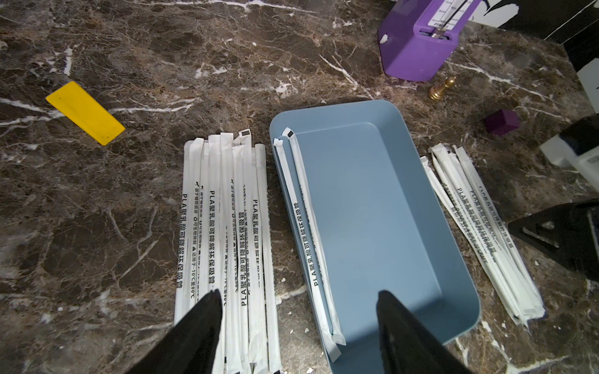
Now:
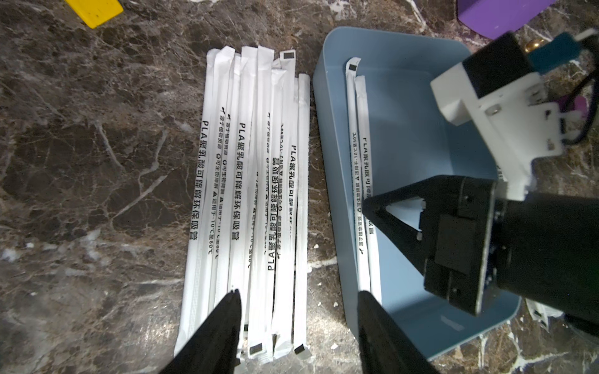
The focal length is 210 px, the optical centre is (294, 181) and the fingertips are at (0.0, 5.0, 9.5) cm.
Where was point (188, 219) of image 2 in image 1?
[175, 271]
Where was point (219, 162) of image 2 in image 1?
[196, 223]
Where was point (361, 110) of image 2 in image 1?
[298, 162]
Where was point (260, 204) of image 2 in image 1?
[230, 251]
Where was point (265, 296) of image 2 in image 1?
[240, 329]
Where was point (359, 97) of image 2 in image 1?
[296, 153]
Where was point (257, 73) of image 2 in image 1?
[221, 152]
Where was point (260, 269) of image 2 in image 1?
[234, 306]
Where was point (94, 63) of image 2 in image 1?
[106, 168]
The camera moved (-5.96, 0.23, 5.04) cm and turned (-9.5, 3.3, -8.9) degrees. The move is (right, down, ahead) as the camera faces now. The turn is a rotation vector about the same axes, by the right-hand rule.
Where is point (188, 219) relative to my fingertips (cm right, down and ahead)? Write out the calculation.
Match in image 1: (175, 271)
Lens distortion: small
Without the rotation = (175, 271) rotated by (9.5, -3.3, 8.9) degrees = (155, 215)
Disparity in x = 155 - 188 = -33 px
Pixels from centre = 155 - 294 = -139 px
Depth = (focal length * move right - pixels from centre * move ahead) / disparity = (210 * (-5.96) - (-139) * 5.04) / (-33) = (-1251.6 - (-700.56)) / (-33) = -551.04 / (-33) = 16.7 cm
Right of the camera: about -8.3 cm
Down from the camera: about 2.8 cm
Offset = (right, down, depth) - fingertips = (-8.3, 2.8, 16.7) - (0.0, 5.0, 9.5) = (-8.3, -2.2, 7.2) cm
Between the fingers? no
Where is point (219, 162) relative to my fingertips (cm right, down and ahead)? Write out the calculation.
Match in image 1: (196, 223)
Lens distortion: small
Without the rotation = (196, 223) rotated by (9.5, -3.3, 8.9) degrees = (180, 172)
Disparity in x = 180 - 219 = -39 px
Pixels from centre = 180 - 294 = -114 px
Depth = (focal length * move right - pixels from centre * move ahead) / disparity = (210 * (-5.96) - (-114) * 5.04) / (-39) = (-1251.6 - (-574.56)) / (-39) = -677.04 / (-39) = 17.4 cm
Right of the camera = (x - centre x) * depth / focal length = (219 - 294) * 17.4 / 210 = -6.2 cm
Down from the camera = (y - centre y) * depth / focal length = (162 - 181) * 17.4 / 210 = -1.6 cm
Offset = (right, down, depth) - fingertips = (-6.2, -1.6, 17.4) - (0.0, 5.0, 9.5) = (-6.2, -6.6, 7.9) cm
Between the fingers? no
